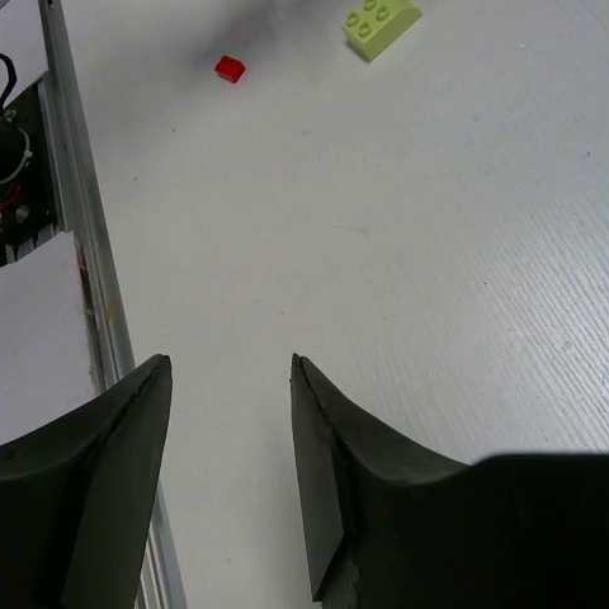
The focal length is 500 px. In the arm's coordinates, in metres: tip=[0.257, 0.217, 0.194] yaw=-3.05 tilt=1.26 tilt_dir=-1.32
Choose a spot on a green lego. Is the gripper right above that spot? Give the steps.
Green lego: pixel (379, 22)
Spot straight below the gripper: (378, 427)
Offset right in the picture ≈ 0.032 m
Offset up in the picture ≈ 0.281 m
Picture right, in the arm's axes = (cos(yaw), sin(yaw)) = (cos(-3.05), sin(-3.05)) = (-0.996, -0.091)
Picture up, in the arm's axes = (-sin(yaw), cos(yaw)) = (0.091, -0.996)
Move = offset right × picture right + offset up × picture up = 0.032 × (-0.996, -0.091) + 0.281 × (0.091, -0.996) = (-0.006, -0.283) m
Target = tip + move = (0.257, 0.217) + (-0.006, -0.283) = (0.251, -0.066) m
Distance to move = √((-0.006)² + (-0.283)²) = 0.283 m
Lined up (within 0.02 m)? 0.283 ≥ 0.02, so no
